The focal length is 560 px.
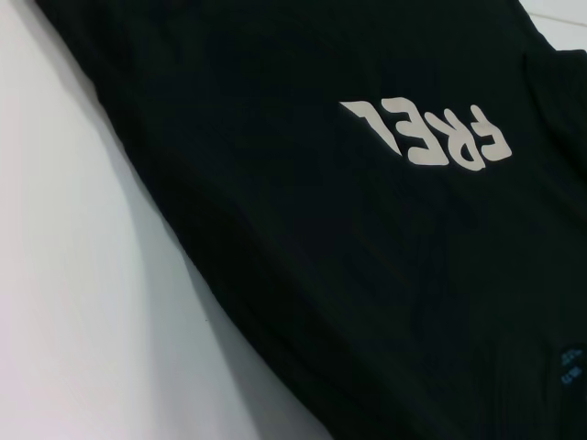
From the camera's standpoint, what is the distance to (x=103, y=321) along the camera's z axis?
0.198 metres

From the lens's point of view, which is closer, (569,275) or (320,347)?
(320,347)

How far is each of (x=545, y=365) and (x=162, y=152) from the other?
0.736 feet

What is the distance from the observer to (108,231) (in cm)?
21.6

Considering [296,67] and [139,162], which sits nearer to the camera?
[139,162]

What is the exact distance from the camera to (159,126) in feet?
0.797

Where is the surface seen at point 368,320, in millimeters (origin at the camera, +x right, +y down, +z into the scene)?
(35, 42, 242)

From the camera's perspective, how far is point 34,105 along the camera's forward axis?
0.228 m

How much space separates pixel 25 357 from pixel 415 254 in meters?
0.186

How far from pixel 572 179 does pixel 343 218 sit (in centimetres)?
23.9

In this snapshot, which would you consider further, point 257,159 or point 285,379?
point 257,159

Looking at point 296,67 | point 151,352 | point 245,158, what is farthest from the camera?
point 296,67

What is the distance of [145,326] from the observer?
0.672ft

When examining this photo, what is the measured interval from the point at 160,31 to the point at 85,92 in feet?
0.179

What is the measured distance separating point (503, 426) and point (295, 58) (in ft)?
0.726

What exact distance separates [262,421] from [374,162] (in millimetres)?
157

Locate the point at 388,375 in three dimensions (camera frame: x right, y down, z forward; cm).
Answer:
(3.9, 5.9, 21.8)

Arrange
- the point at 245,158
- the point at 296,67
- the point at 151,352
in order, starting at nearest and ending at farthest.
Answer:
the point at 151,352, the point at 245,158, the point at 296,67

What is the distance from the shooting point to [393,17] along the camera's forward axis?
408mm

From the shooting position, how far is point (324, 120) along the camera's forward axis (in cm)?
30.6

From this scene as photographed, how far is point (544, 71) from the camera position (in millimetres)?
493

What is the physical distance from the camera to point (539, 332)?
310 millimetres

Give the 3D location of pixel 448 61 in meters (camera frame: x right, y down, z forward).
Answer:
(0.119, -0.120, 0.417)
